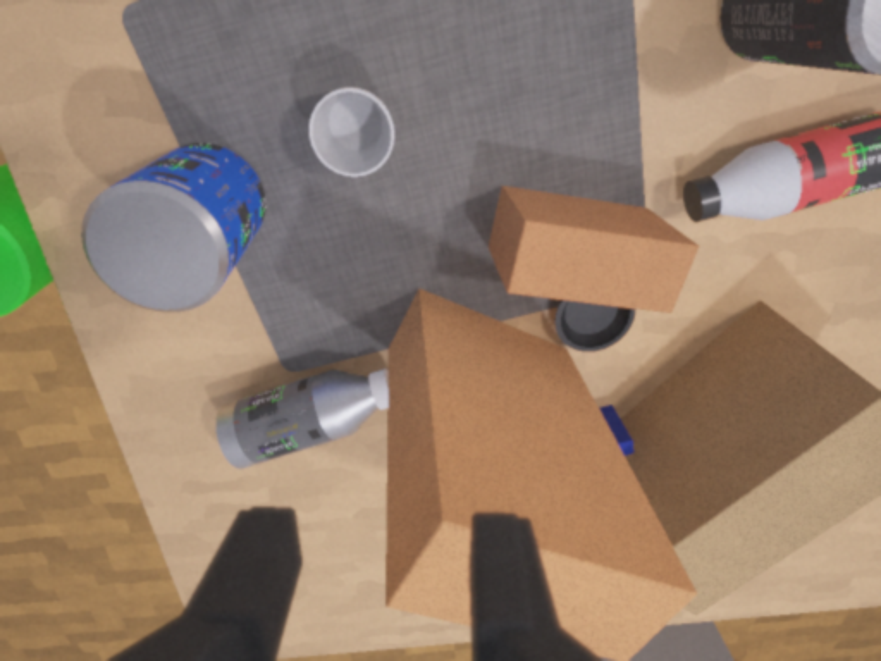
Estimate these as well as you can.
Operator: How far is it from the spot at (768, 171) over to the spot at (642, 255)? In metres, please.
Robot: 0.109 m
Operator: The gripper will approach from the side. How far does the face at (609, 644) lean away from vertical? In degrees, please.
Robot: 90 degrees
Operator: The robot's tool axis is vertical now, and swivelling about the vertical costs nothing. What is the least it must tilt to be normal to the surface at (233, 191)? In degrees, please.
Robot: 90 degrees
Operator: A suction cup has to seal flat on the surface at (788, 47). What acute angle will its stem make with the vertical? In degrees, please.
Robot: 90 degrees
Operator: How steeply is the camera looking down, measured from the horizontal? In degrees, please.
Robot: 60 degrees
